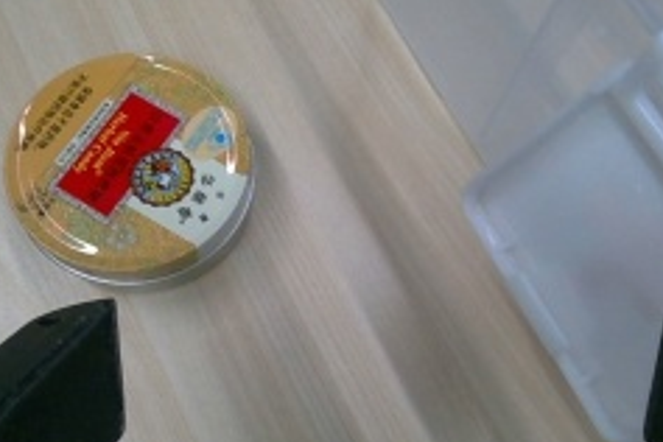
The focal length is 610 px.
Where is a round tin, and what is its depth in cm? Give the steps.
Position in the image: (130, 177)
Edges: (6, 169), (250, 169)
Size in pixels = 250 − 6 = 244 px
Actual size ≈ 6.8 cm
Distance = focal length × actual size / size in pixels = 610 × 6.8 / 244 = 17.0 cm
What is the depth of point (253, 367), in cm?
18.3
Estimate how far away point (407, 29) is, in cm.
21.6
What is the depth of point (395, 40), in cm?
22.0
